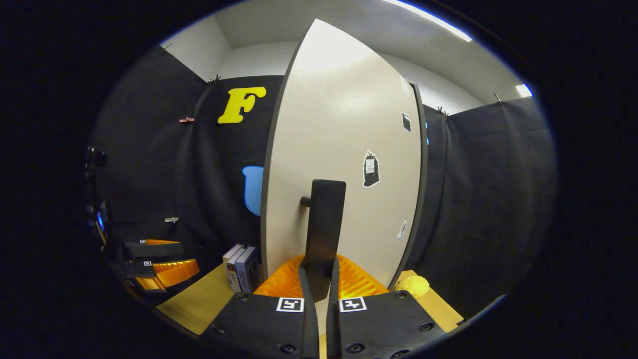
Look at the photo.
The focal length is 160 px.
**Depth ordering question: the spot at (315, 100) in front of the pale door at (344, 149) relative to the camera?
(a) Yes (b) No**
(a) Yes

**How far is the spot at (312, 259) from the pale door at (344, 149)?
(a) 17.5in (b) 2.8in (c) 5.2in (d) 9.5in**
(c) 5.2in

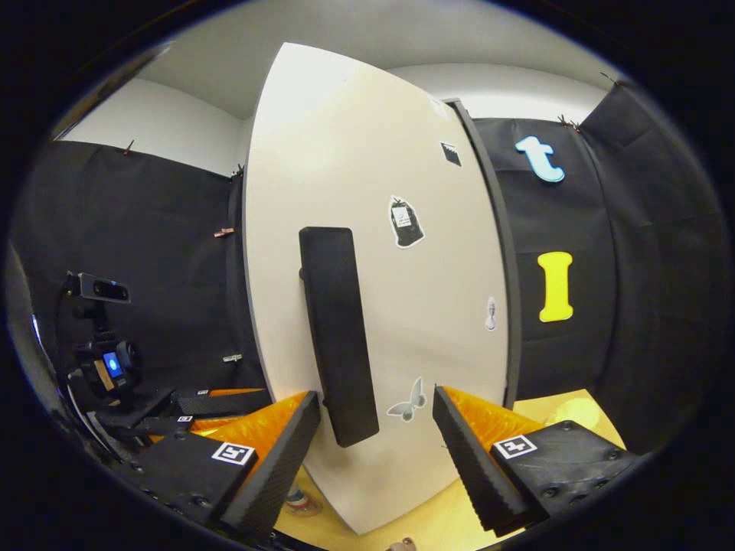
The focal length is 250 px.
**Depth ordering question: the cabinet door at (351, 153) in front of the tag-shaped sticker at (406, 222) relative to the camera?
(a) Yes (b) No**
(a) Yes

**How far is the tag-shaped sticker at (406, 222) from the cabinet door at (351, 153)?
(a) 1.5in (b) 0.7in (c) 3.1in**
(c) 3.1in

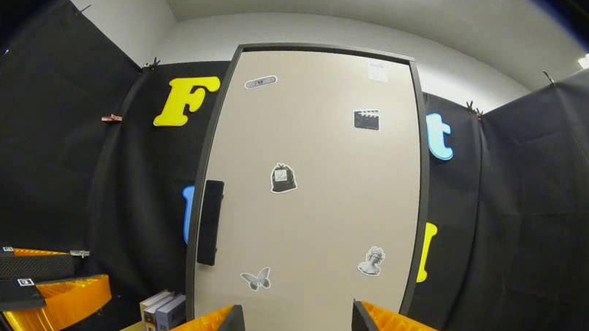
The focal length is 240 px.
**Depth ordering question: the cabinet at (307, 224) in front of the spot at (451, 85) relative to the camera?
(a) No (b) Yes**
(b) Yes

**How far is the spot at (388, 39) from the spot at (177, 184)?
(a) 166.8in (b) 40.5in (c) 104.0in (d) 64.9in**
(d) 64.9in

